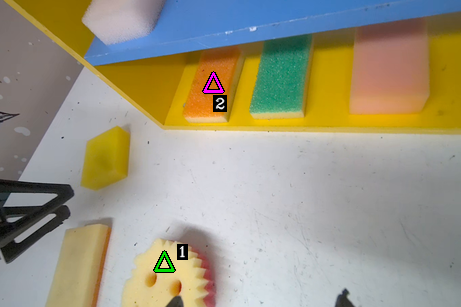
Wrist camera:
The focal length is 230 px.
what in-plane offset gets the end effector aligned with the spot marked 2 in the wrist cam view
left: 63 millimetres, up: 53 millimetres
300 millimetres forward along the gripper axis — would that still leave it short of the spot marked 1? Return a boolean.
false
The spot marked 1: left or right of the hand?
left
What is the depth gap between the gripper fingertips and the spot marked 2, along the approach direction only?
about 296 millimetres
